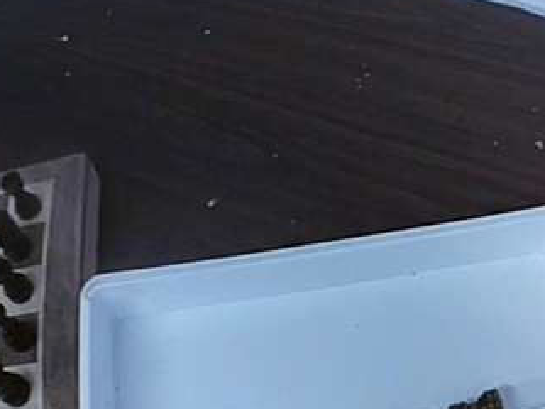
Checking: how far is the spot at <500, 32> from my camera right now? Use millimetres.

Roughly 443mm from the viewpoint.

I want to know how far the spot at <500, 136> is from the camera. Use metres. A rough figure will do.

Around 0.38m.

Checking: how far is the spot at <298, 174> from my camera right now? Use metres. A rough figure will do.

It's 0.37m away.

